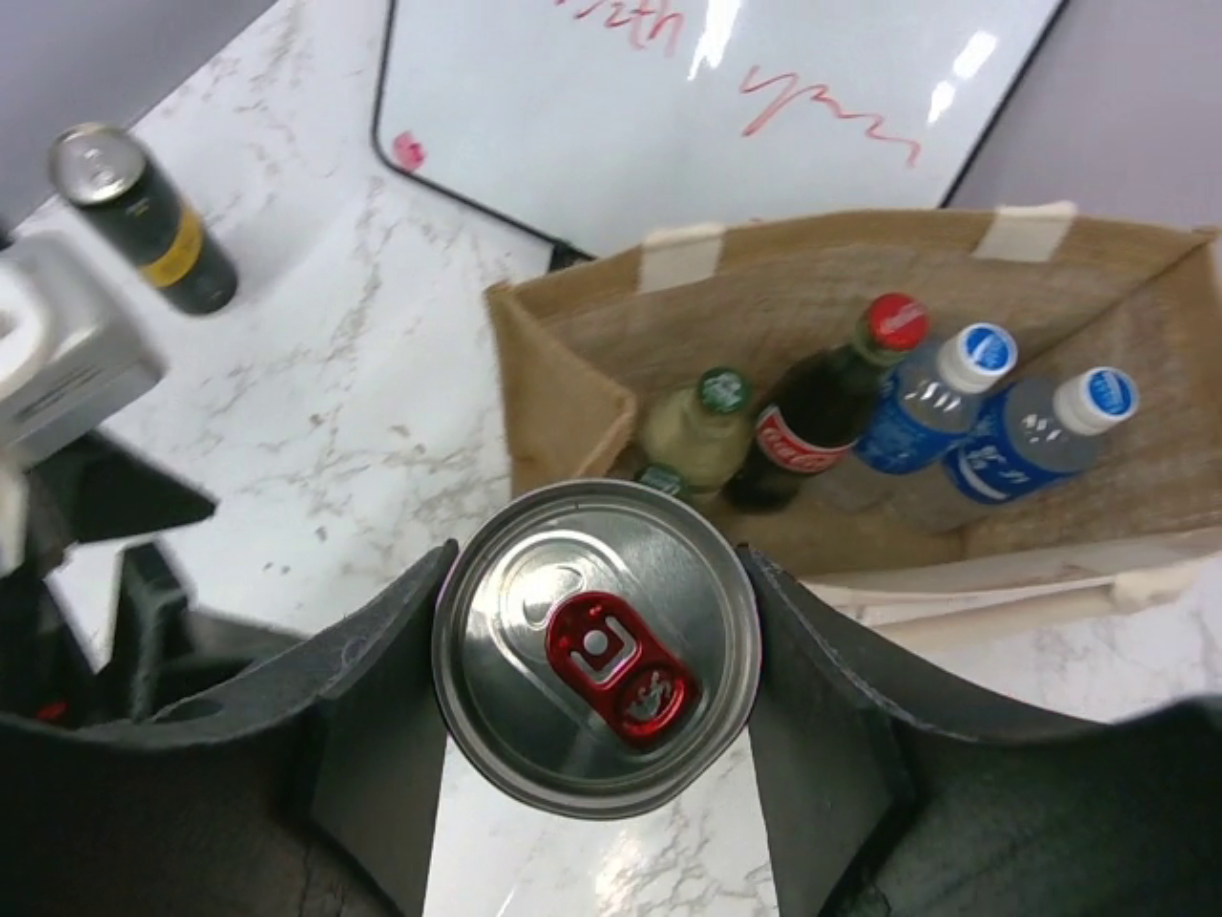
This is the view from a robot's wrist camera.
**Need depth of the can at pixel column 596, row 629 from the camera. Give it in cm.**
11.8 cm

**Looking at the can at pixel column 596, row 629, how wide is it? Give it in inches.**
2.1 in

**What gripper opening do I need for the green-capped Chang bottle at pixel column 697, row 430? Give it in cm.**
5.9 cm

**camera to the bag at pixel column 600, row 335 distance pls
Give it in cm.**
36.1 cm

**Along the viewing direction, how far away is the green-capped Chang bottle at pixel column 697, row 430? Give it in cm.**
41.3 cm

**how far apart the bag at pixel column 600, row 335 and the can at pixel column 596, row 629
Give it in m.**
0.258 m

